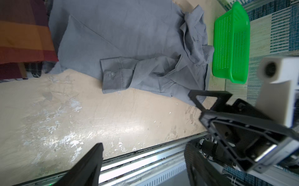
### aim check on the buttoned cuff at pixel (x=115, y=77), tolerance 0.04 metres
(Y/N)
N

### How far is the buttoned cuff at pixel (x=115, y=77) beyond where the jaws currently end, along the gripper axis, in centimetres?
20.6 centimetres

